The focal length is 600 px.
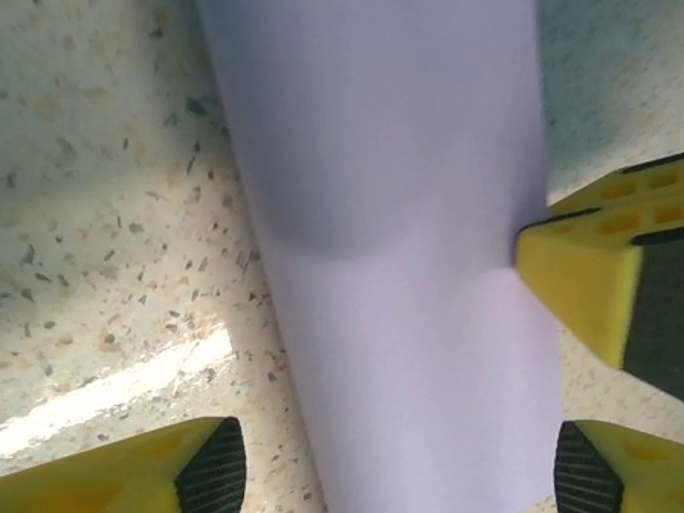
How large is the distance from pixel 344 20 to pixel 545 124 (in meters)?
0.11

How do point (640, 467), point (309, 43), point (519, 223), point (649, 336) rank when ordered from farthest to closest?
point (519, 223) → point (649, 336) → point (309, 43) → point (640, 467)

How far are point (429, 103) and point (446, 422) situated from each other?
0.09m

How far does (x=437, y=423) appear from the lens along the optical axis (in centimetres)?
15.9

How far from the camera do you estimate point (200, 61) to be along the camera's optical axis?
4.90 inches

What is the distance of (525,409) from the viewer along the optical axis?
18.2 cm

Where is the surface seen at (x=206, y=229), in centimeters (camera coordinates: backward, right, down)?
(-13.4, -3.0, -0.6)

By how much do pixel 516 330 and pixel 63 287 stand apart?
11.8 centimetres

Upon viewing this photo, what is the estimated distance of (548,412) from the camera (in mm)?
190

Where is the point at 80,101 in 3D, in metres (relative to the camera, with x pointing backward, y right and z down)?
(-0.113, -0.049, -0.029)

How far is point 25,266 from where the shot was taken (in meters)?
0.11

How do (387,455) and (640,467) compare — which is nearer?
(640,467)

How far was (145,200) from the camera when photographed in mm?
125

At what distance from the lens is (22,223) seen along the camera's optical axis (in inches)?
4.43

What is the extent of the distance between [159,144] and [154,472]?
0.233ft

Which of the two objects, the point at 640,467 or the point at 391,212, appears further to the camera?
the point at 391,212

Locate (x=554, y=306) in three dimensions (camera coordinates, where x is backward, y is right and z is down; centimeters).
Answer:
(-15.5, 5.7, 1.3)

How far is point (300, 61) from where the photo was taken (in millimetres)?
116

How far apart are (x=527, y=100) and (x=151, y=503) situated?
12.7 cm

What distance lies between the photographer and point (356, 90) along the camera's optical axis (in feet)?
0.40

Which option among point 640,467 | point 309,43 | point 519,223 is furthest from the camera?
point 519,223

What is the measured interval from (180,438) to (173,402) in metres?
0.06

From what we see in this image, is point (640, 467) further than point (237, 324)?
No
